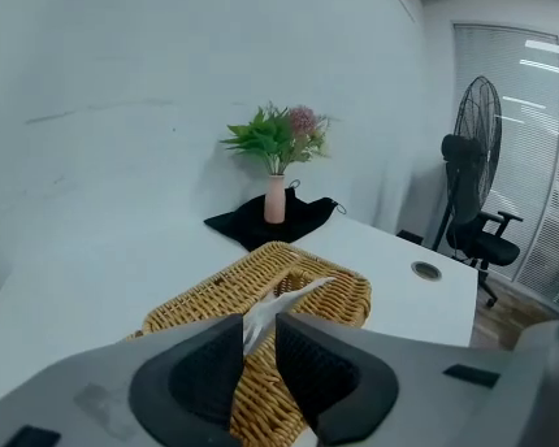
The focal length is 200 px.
<question>Give me the depth of the tissue box at (336,290).
A. 0.331 m
B. 0.613 m
C. 0.179 m</question>
<answer>C</answer>
<question>dist the tissue box at (336,290) to the vase at (277,195)?
A. 0.510 m
B. 0.727 m
C. 0.358 m</question>
<answer>C</answer>
<question>distance camera the vase at (277,195)
A. 0.505 m
B. 0.249 m</question>
<answer>A</answer>
<question>What depth would a depth sensor at the camera report for pixel (312,151)?
A. 0.504 m
B. 0.272 m</question>
<answer>A</answer>
<question>For this image, is pixel (358,211) less than 2.8 m away from the camera?
A. No
B. Yes</question>
<answer>B</answer>
<question>If you measured straight from pixel (254,235) to pixel (196,104) with a ruler, what would you get?
A. 1.554 m
B. 3.323 m
C. 0.340 m
D. 0.726 m</question>
<answer>C</answer>
